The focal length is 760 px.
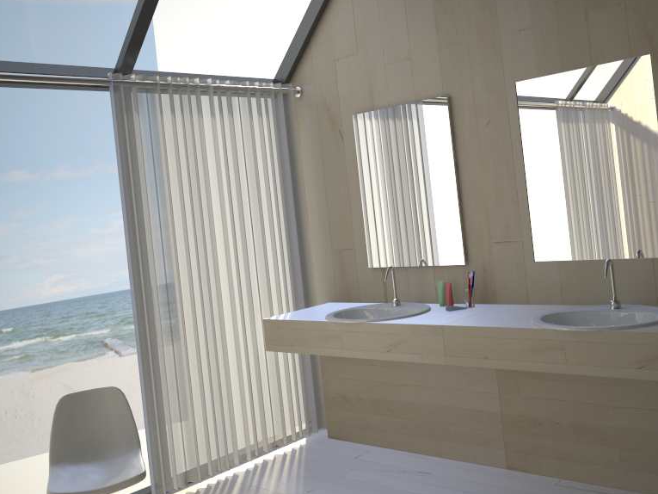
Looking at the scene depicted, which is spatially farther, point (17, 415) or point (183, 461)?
point (17, 415)

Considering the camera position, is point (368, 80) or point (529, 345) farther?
point (368, 80)

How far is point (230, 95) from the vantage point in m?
4.19

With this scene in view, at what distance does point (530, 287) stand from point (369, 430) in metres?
1.29

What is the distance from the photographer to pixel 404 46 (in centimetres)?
399

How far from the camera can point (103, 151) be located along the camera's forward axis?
45.5 feet

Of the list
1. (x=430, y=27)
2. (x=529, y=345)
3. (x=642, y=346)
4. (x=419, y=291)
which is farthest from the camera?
(x=419, y=291)

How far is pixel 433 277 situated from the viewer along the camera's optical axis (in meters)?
4.04

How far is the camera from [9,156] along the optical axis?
13.1 metres

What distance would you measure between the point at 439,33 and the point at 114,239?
1109 cm

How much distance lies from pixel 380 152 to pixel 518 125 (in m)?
0.85

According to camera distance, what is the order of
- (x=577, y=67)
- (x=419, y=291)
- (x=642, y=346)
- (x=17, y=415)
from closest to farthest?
(x=642, y=346) < (x=577, y=67) < (x=419, y=291) < (x=17, y=415)

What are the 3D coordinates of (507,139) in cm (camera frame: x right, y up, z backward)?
(87, 52, -363)

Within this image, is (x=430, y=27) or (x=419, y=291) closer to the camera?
(x=430, y=27)

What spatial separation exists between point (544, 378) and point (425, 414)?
0.76 metres

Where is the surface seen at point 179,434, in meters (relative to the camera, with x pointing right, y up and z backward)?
(-0.74, -0.93, -3.91)

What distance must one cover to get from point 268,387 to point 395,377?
2.36ft

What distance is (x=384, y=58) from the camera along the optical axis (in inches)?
161

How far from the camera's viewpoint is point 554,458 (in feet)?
11.5

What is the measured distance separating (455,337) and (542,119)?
1100 mm

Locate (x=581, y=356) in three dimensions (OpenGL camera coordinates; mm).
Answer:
(974, -423, -2931)

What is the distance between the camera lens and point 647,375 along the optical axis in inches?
109

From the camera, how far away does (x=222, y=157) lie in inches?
164
